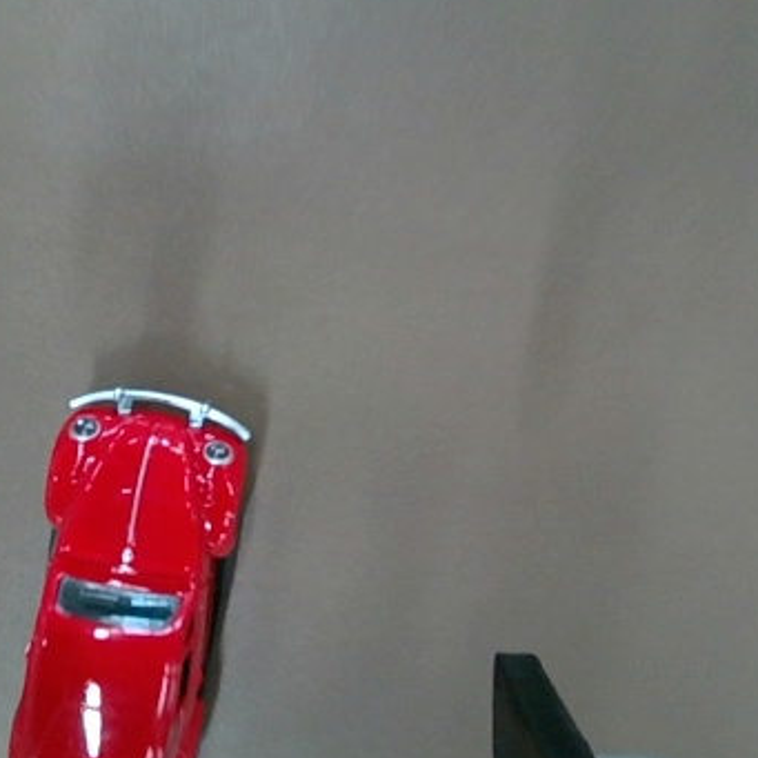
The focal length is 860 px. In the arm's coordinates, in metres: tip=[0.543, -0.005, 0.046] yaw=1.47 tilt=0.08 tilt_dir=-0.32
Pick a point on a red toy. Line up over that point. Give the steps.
Red toy: at (145, 485)
Going straight down, the gripper lands at: (261, 559)
Offset right in the image ≈ -0.023 m
Offset up in the image ≈ 0.028 m
Image right, in the arm's axes = (cos(yaw), sin(yaw)) = (cos(1.47), sin(1.47)) = (0.101, 0.995)
Image up, in the arm's axes = (-sin(yaw), cos(yaw)) = (-0.995, 0.101)
Move = offset right × image right + offset up × image up = -0.023 × (0.101, 0.995) + 0.028 × (-0.995, 0.101) = (-0.030, -0.020) m
New position = tip + move = (0.543, -0.005) + (-0.030, -0.020) = (0.513, -0.025) m
Length of the move = √((-0.030)² + (-0.020)²) = 0.036 m
Already lined up (within 0.02 m)? 0.036 ≥ 0.02, so no
